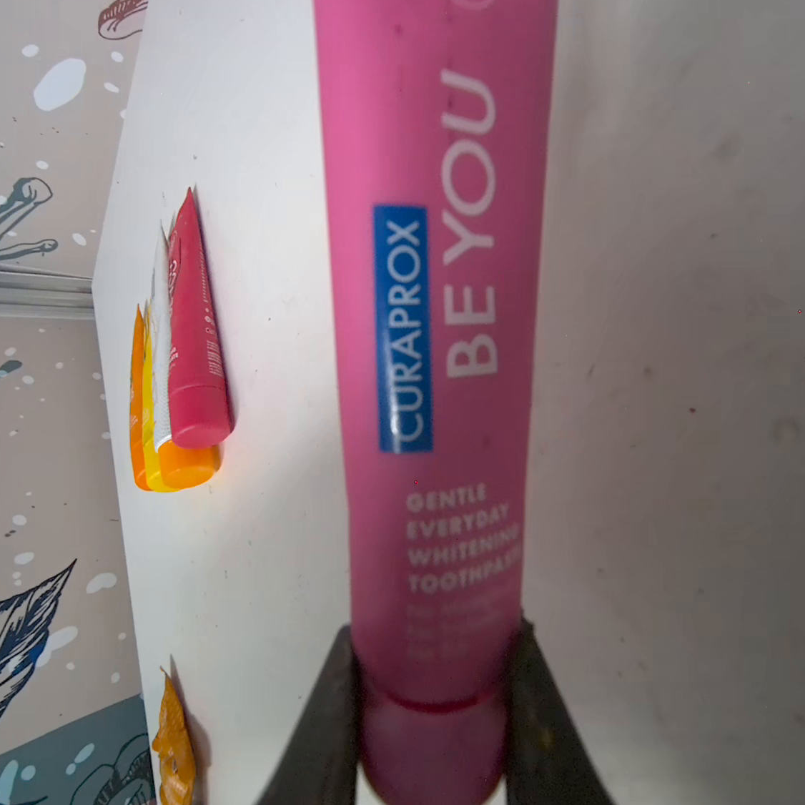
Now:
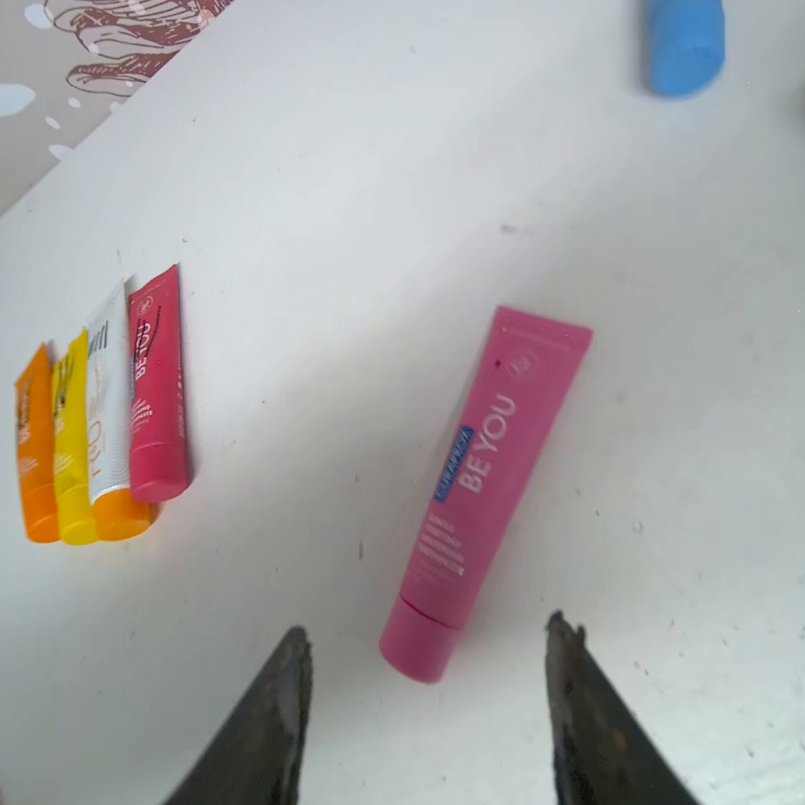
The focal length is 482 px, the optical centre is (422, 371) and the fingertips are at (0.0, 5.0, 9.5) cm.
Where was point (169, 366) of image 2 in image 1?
[195, 300]
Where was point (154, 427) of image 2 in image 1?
[182, 369]
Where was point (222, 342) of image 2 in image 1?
[234, 259]
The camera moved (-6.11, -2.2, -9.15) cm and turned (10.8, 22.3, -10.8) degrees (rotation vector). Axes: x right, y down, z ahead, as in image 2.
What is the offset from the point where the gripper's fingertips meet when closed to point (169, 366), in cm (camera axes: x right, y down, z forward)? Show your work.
Same point in image 1: (195, 300)
Lens distortion: small
With the camera's turn undone = (195, 300) rotated by (-10.8, -22.3, 10.8) degrees = (-77, 309)
Disparity in x = -77 - 169 = -246 px
Pixels from centre = -77 - 422 = -499 px
Depth = (focal length * move right - pixels from centre * move ahead) / disparity = (482 * (-6.11) - (-499) * (-9.15)) / (-246) = (-2945.02 - 4565.85) / (-246) = -7510.87 / (-246) = 30.5 cm
Right of the camera = (x - centre x) * depth / focal length = (169 - 422) * 30.5 / 482 = -16.0 cm
Down from the camera = (y - centre y) * depth / focal length = (366 - 371) * 30.5 / 482 = -0.3 cm
Offset = (right, down, depth) - fingertips = (-16.0, -0.3, 30.5) - (0.0, 5.0, 9.5) = (-16.0, -5.3, 21.0) cm
Between the fingers? no
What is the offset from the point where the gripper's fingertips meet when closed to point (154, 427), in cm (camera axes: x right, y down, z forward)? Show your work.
Same point in image 1: (182, 369)
Lens distortion: small
With the camera's turn undone = (182, 369) rotated by (-10.8, -22.3, 10.8) degrees = (-134, 393)
Disparity in x = -134 - 154 = -288 px
Pixels from centre = -134 - 422 = -556 px
Depth = (focal length * move right - pixels from centre * move ahead) / disparity = (482 * (-6.11) - (-556) * (-9.15)) / (-288) = (-2945.02 - 5087.4) / (-288) = -8032.42 / (-288) = 27.9 cm
Right of the camera: about -15.5 cm
Down from the camera: about 3.0 cm
Offset = (right, down, depth) - fingertips = (-15.5, 3.0, 27.9) - (0.0, 5.0, 9.5) = (-15.5, -2.0, 18.4) cm
Between the fingers? no
